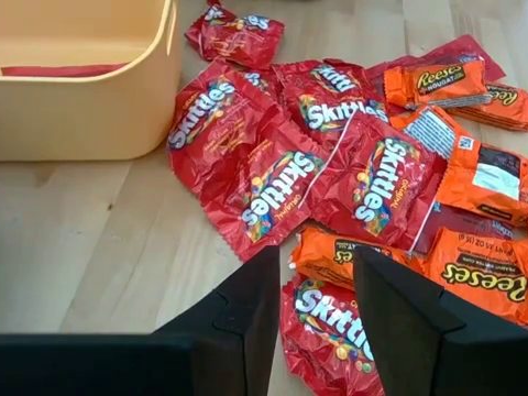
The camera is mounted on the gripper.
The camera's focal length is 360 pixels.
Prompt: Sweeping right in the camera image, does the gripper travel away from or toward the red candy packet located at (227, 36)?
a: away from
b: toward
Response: a

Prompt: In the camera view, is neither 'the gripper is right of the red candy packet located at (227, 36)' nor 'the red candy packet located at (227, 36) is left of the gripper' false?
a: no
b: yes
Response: b

